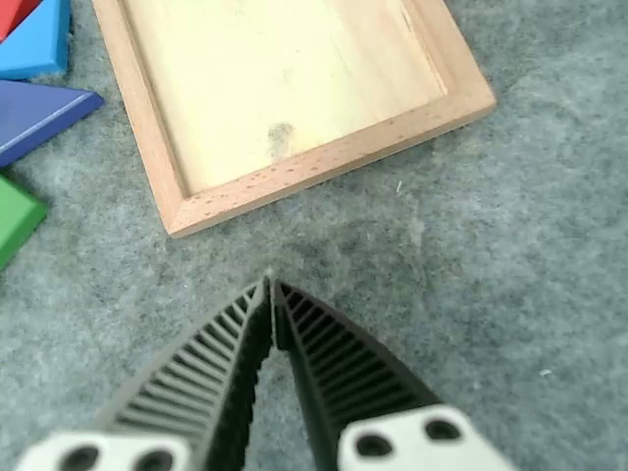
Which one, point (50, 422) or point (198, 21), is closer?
point (50, 422)

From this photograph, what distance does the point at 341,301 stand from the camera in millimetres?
150

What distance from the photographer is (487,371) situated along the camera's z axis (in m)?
0.141

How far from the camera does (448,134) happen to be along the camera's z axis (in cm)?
16.0

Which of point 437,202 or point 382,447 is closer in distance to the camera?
point 382,447

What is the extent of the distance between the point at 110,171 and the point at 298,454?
121 millimetres

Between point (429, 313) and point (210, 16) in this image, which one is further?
point (210, 16)

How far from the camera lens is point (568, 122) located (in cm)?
15.8

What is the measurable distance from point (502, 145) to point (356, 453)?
4.93 inches

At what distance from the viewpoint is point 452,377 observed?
5.58 inches

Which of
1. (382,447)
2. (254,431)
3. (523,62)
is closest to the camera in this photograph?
(382,447)

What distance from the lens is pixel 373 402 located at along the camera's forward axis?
85 mm

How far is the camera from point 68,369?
15.1cm

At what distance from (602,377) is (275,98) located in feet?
0.475

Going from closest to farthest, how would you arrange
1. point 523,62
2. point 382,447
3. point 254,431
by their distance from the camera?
point 382,447
point 254,431
point 523,62

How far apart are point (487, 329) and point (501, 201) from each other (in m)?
0.044

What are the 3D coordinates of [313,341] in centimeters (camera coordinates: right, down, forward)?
(0.0, 2.4, 10.3)

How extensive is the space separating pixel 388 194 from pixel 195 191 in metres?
0.069

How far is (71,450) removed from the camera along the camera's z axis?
0.069 m

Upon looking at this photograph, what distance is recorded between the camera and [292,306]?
12.4 cm

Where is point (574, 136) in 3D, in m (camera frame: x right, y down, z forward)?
(0.092, -0.035, 0.156)

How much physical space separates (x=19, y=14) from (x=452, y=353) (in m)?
0.208

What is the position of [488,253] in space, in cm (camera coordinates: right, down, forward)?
(5.9, 0.6, 14.9)
